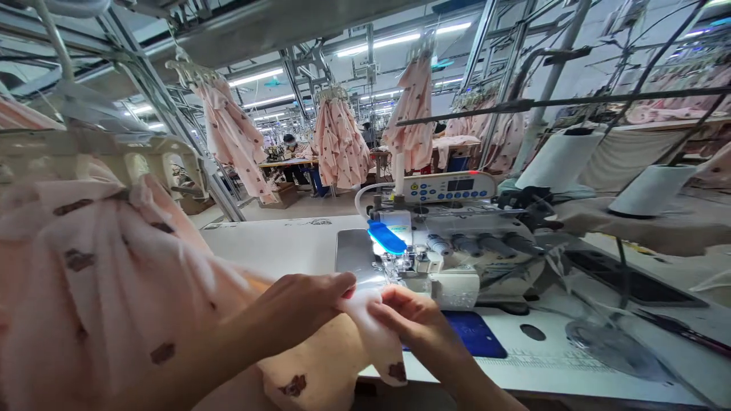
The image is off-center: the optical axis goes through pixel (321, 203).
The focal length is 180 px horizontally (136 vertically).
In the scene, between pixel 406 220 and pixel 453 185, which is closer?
pixel 406 220

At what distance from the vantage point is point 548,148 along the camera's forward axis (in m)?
0.385

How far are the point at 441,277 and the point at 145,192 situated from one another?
19.18 inches

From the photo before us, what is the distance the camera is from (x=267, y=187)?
4.985 feet

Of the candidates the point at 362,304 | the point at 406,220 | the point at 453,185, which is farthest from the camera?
the point at 453,185

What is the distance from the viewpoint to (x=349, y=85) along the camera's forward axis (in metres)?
2.715

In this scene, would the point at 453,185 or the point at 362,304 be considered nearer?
the point at 362,304

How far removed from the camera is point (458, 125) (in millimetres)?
2279

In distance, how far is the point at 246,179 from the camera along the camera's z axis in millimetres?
1404

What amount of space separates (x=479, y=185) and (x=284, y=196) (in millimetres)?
2170

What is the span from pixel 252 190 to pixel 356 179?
116.9 cm

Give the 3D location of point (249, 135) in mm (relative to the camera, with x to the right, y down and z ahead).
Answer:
(-508, -631, 1252)

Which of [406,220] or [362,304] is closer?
[362,304]

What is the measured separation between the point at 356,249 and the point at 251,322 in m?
0.256

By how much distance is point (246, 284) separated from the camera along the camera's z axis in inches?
8.97

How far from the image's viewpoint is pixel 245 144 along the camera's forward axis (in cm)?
122.2

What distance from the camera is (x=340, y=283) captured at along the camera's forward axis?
0.178 m

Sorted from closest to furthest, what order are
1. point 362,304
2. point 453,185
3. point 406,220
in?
point 362,304 → point 406,220 → point 453,185

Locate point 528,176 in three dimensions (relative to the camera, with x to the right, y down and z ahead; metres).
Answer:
(0.502, -0.086, 0.432)

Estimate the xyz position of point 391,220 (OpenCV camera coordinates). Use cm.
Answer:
(10.5, 3.6, 27.0)

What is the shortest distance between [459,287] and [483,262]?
0.210ft

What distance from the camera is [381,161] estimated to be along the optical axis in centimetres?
228.6

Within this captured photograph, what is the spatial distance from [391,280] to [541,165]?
0.489 meters
